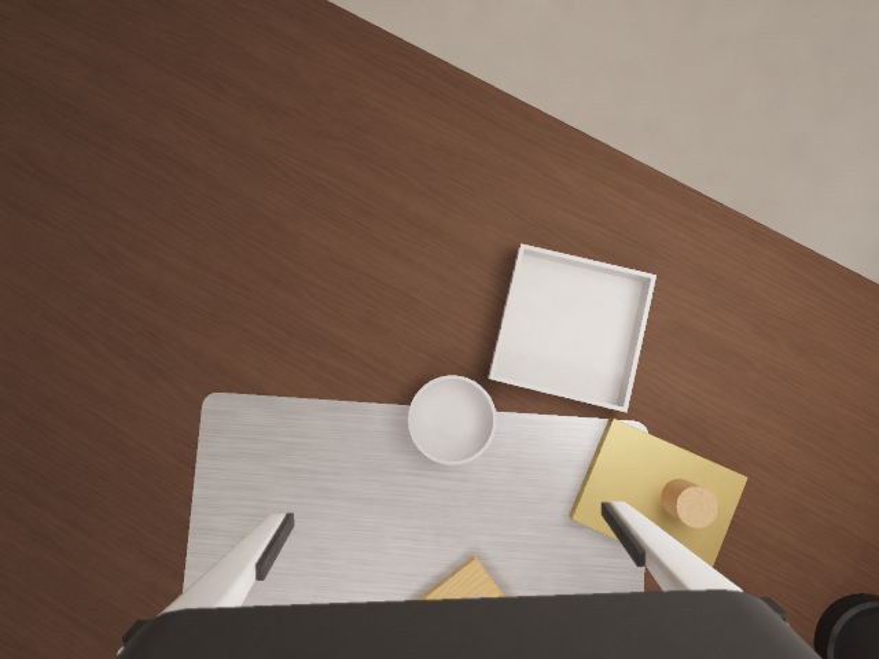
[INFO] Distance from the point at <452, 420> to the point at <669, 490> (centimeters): 20 cm
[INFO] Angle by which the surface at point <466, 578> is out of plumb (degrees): 89°
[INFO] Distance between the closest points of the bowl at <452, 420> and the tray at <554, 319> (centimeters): 1 cm
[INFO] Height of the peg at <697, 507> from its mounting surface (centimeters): 3 cm
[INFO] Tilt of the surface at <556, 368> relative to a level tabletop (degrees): 0°
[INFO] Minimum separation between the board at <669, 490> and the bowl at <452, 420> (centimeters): 9 cm
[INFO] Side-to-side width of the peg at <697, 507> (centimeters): 3 cm
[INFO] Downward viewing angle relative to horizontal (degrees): 85°
